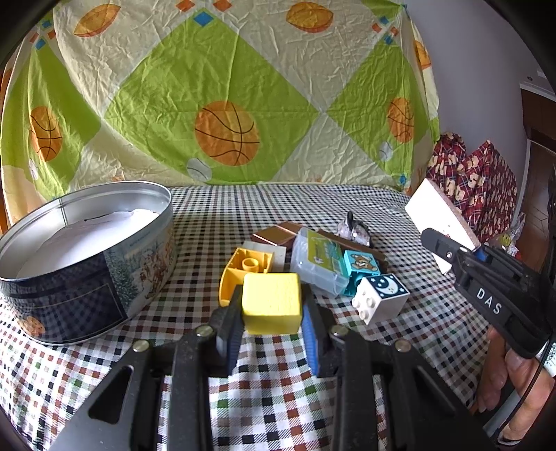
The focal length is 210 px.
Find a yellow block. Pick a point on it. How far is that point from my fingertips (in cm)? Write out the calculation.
Where the fingertips would meet: at (271, 292), depth ≈ 13.1 cm
Yellow block: at (271, 301), depth ≈ 10.0 cm
Ahead = object depth - fingertip depth = 10.0 - 13.1 = -3.1 cm
Right of the fingertips ≈ 0.0 cm
Down from the fingertips ≈ -0.4 cm
Straight-line distance = √(ahead² + right² + down²) = √((-3.1)² + 0.0² + (-0.4)²) = 3.1 cm
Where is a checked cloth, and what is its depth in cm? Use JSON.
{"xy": [271, 404], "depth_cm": 10.1}
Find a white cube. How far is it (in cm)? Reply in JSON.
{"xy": [381, 296], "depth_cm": 15.3}
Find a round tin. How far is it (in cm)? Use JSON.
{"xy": [103, 285], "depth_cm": 11.5}
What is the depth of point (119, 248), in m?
0.124
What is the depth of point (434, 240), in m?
0.138
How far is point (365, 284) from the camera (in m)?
0.170
